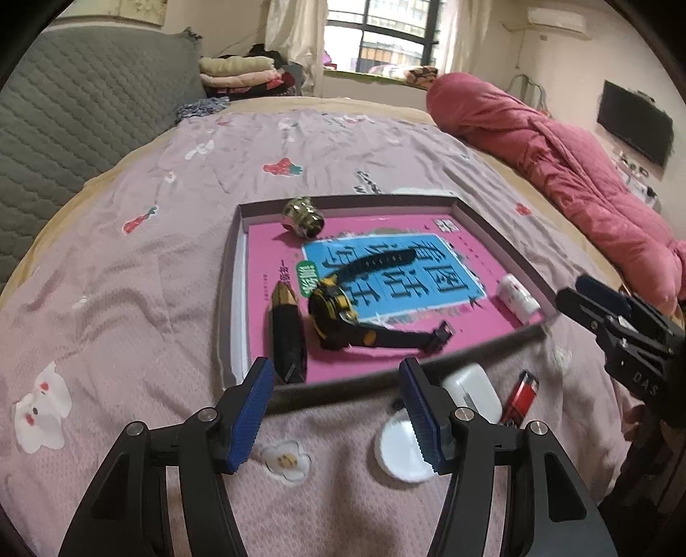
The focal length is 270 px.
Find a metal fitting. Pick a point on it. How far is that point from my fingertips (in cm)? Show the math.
Where the fingertips would meet: pixel (338, 362), depth: about 13.1 cm
Metal fitting: pixel (303, 218), depth: about 26.3 cm
Forward = object depth - fingertip depth = 26.3 - 13.1 = 13.2 cm
Right of the fingertips: about -3.6 cm
Down from the fingertips: about -11.2 cm
Total distance = sqrt(forward^2 + right^2 + down^2) = sqrt(13.2^2 + (-3.6)^2 + (-11.2)^2) = 17.7 cm
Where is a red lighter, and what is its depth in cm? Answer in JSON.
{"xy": [521, 396], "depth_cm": 16.8}
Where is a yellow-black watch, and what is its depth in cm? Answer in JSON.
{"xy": [339, 313], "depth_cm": 16.6}
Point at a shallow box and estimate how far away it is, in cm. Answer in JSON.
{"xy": [477, 226], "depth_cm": 31.4}
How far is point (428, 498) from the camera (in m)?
0.123
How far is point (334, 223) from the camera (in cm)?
31.2
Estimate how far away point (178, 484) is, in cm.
10.5
